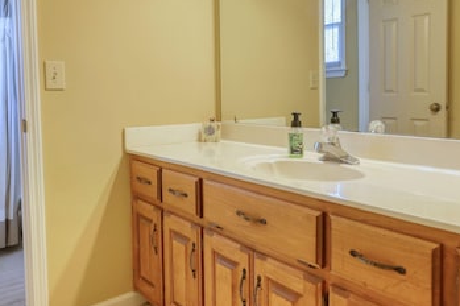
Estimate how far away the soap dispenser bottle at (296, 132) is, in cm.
156.9
